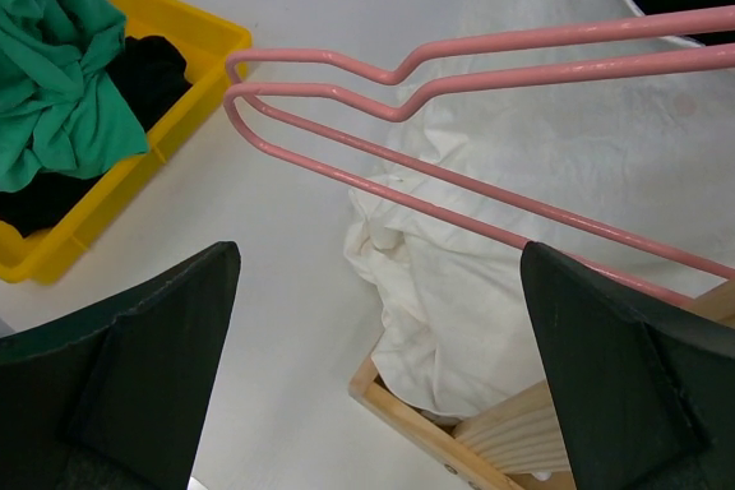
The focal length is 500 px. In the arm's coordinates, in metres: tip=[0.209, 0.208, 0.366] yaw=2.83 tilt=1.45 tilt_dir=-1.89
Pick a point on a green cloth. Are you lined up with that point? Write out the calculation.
Green cloth: at (49, 110)
Where the gripper would land if lowered vertically: (377, 427)
Gap right in the picture ~ -0.298 m
Gap up in the picture ~ 0.244 m
Picture right, in the arm's axes = (cos(yaw), sin(yaw)) = (cos(2.83), sin(2.83)) = (-0.952, 0.307)
Picture up, in the arm's axes = (-sin(yaw), cos(yaw)) = (-0.307, -0.952)
Move = gap right * picture right + gap up * picture up = -0.298 * (-0.952, 0.307) + 0.244 * (-0.307, -0.952) = (0.209, -0.324) m
New position = tip + move = (0.209, 0.208) + (0.209, -0.324) = (0.418, -0.116) m
Distance to move = sqrt(0.209**2 + (-0.324)**2) = 0.386 m
Lined up (within 0.02 m)? 0.386 >= 0.02, so no
